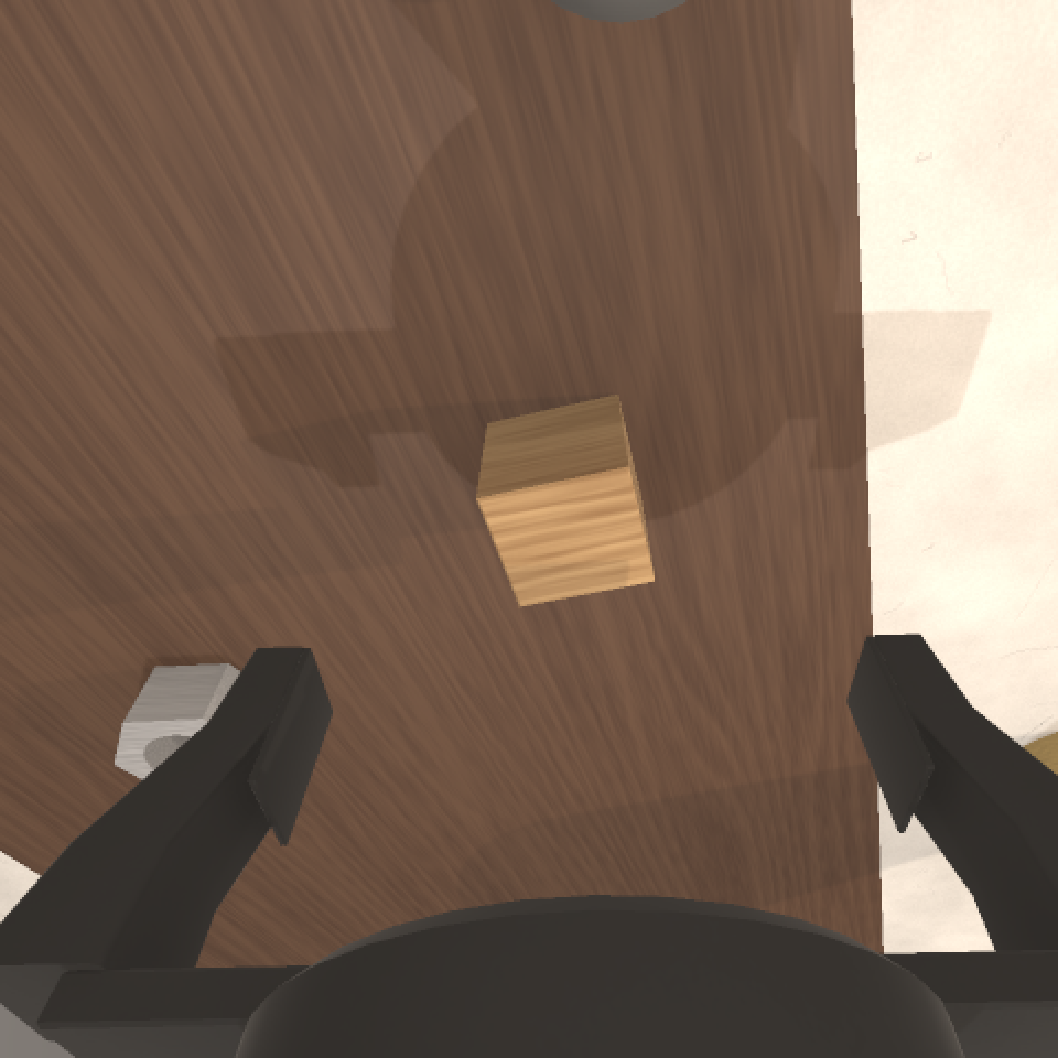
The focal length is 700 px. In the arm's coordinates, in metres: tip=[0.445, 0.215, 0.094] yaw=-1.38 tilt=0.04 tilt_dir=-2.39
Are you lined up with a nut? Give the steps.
Nut: pixel (170, 713)
Going straight down, the gripper lands at: (584, 578)
Offset right in the image ≈ -0.117 m
Offset up in the image ≈ -0.058 m
Image right, in the arm's axes = (cos(yaw), sin(yaw)) = (cos(-1.38), sin(-1.38)) = (0.190, -0.982)
Image up, in the arm's axes = (-sin(yaw), cos(yaw)) = (0.982, 0.190)
Move = offset right × image right + offset up × image up = -0.117 × (0.190, -0.982) + (-0.058) × (0.982, 0.190) = (-0.079, 0.104) m
New position = tip + move = (0.445, 0.215) + (-0.079, 0.104) = (0.366, 0.319) m
Distance to move = √((-0.079)² + 0.104²) = 0.131 m
Lined up (within 0.02 m)? 0.131 ≥ 0.02, so no
